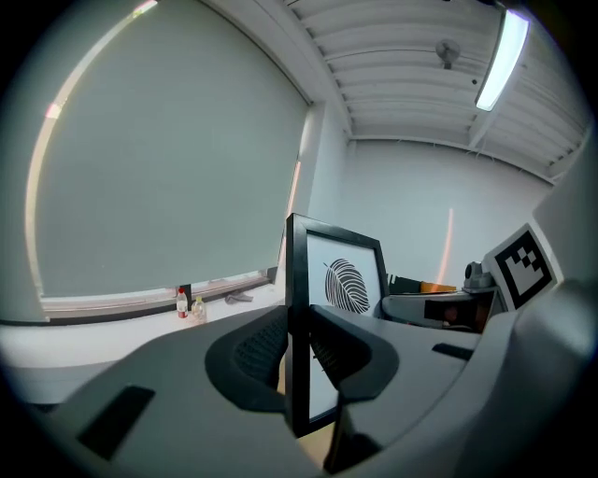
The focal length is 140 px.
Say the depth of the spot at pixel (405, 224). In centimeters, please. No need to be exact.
206 centimeters.

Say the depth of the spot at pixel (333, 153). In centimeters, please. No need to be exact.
182 centimeters.

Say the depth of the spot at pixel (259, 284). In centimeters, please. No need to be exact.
157 centimeters.

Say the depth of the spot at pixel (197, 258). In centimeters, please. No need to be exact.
84 centimeters.

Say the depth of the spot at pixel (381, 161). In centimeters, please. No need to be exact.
221 centimeters.

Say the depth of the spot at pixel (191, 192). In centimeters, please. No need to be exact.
73 centimeters.

